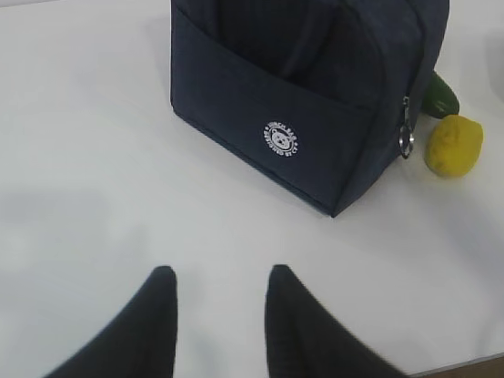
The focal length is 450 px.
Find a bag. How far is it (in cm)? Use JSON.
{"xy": [303, 76], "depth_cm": 32.8}
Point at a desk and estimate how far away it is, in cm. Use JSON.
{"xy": [57, 158], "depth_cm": 45.1}
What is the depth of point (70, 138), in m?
0.467
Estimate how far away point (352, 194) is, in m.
0.378
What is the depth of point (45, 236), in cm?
39.8
